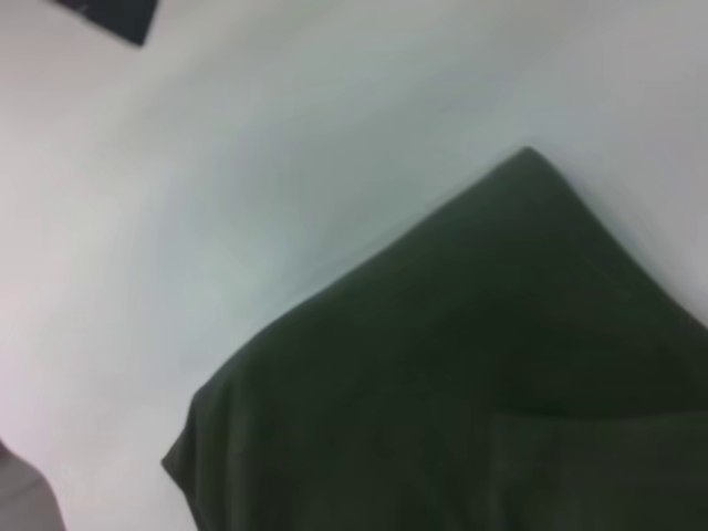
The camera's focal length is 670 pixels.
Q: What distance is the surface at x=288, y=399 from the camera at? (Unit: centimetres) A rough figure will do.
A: I'd say 28 cm.
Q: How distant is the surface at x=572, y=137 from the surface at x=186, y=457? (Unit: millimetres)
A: My estimate is 233 mm.
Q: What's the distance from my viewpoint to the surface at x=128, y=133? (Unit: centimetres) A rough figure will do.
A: 46 cm from the camera.
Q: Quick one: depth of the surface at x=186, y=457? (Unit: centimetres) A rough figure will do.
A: 31 cm from the camera.
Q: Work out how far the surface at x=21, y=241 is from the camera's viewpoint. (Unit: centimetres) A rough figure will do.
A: Its depth is about 45 cm.
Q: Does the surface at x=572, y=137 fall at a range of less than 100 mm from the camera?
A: No.
